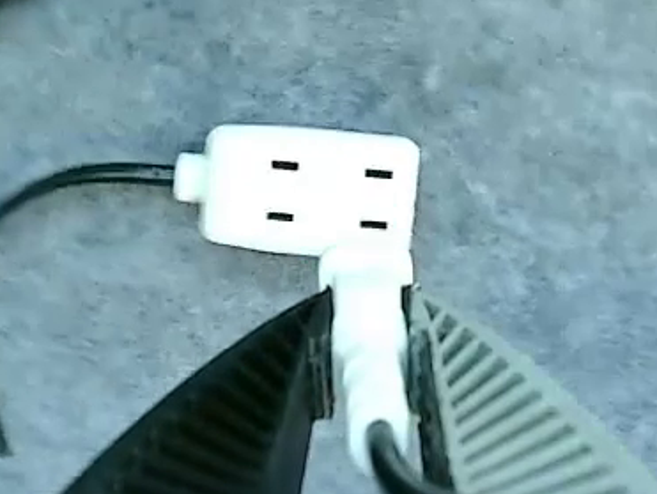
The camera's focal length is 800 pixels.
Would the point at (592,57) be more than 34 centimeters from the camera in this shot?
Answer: no
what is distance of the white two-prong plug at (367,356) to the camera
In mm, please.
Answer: Somewhere near 114 millimeters.
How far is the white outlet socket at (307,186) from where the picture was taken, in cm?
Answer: Around 18.3 centimeters.
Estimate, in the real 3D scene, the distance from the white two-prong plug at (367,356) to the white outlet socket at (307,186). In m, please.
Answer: approx 0.076 meters
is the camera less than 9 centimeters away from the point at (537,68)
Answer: no
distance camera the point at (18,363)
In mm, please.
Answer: It's about 231 millimeters away.
